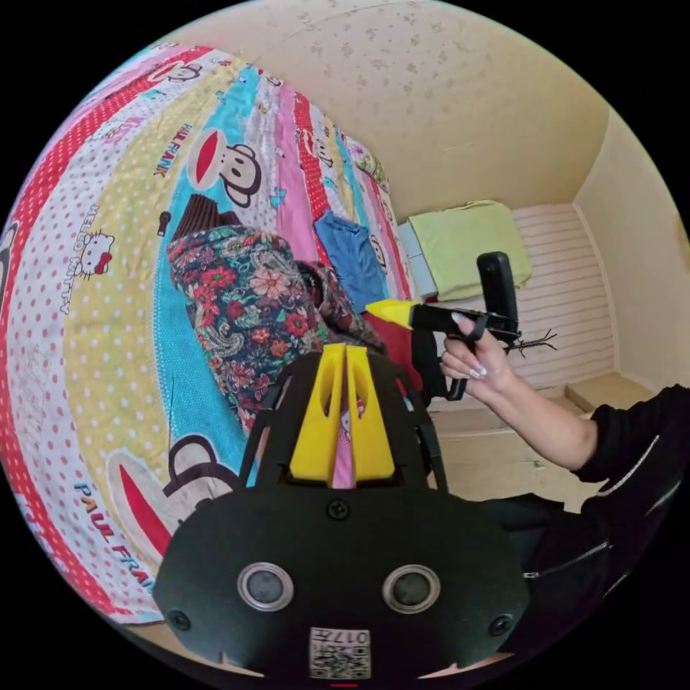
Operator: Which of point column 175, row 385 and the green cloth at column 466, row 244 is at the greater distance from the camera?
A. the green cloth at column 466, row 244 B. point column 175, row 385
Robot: A
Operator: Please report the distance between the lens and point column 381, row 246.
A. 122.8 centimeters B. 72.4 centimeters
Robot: B
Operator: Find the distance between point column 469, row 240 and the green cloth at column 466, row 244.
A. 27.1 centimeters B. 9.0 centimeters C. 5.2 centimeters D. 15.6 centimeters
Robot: C
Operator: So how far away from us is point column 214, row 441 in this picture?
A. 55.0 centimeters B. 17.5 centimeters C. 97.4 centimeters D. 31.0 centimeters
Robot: B
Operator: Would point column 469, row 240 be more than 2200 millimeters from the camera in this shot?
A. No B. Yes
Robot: A
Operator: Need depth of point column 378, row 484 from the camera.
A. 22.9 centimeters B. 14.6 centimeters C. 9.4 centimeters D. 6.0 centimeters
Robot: D
